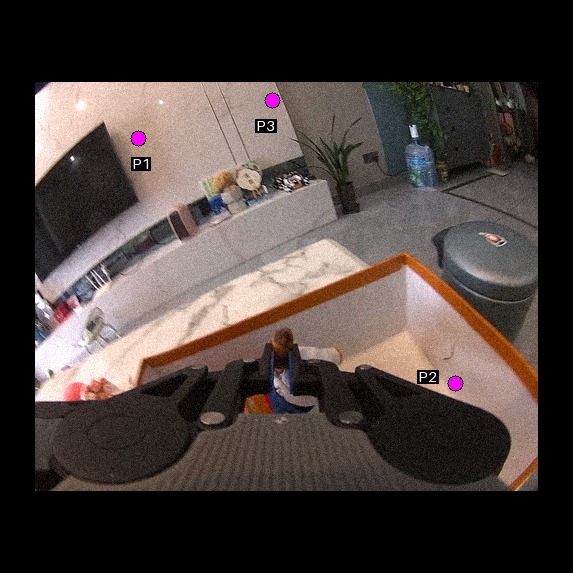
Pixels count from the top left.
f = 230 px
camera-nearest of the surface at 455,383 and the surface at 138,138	the surface at 455,383
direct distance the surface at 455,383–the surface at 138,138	1.88 m
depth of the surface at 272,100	1.25 m
